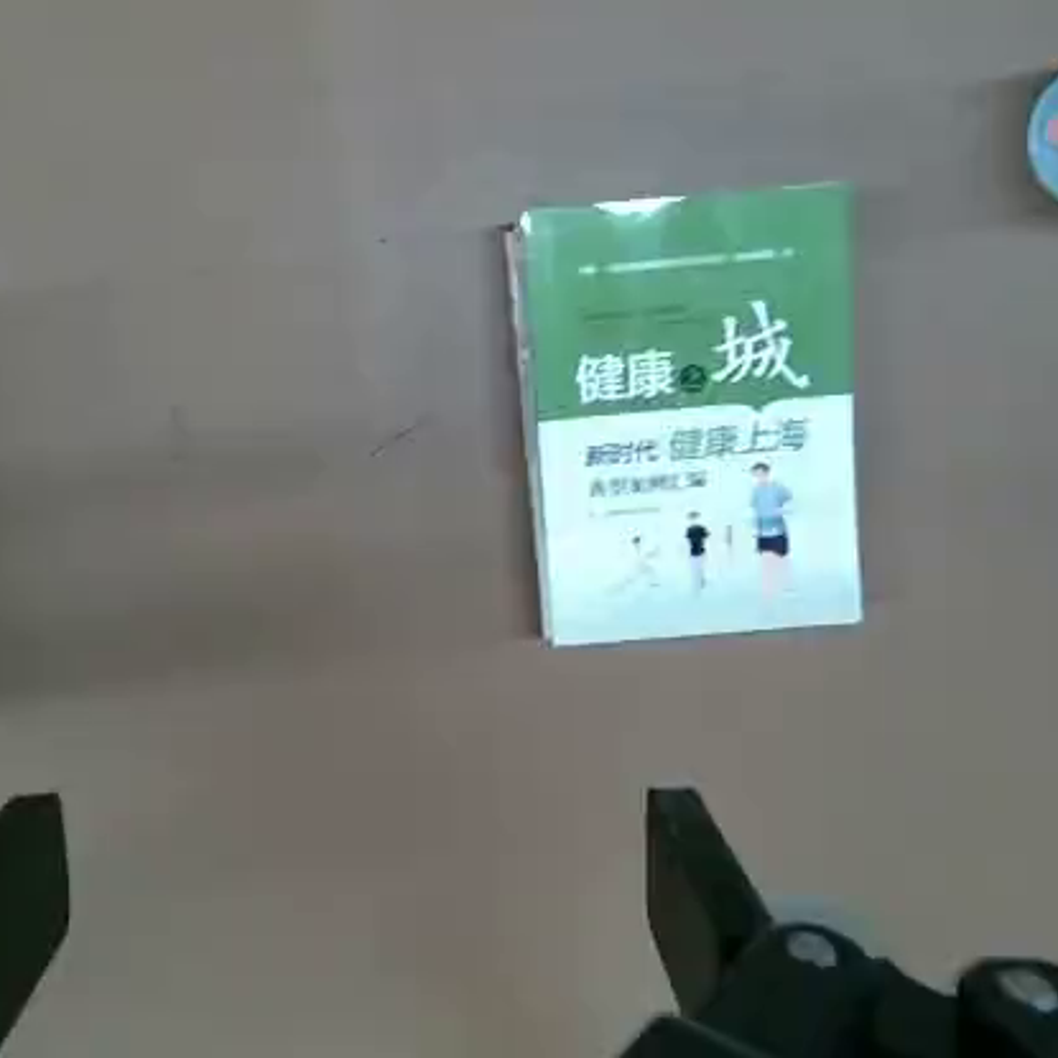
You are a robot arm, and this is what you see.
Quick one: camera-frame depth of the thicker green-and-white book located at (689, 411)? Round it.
0.53 m

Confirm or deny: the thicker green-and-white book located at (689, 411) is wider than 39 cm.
no

